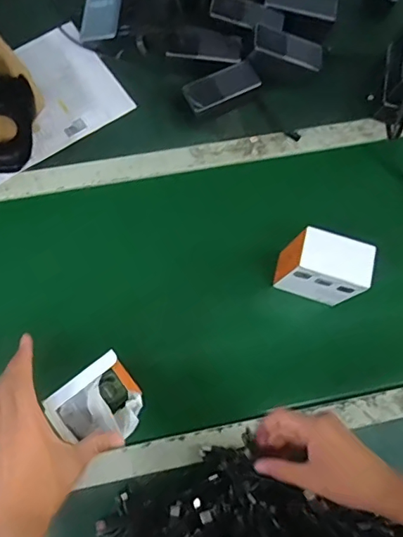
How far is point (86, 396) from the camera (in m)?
0.543
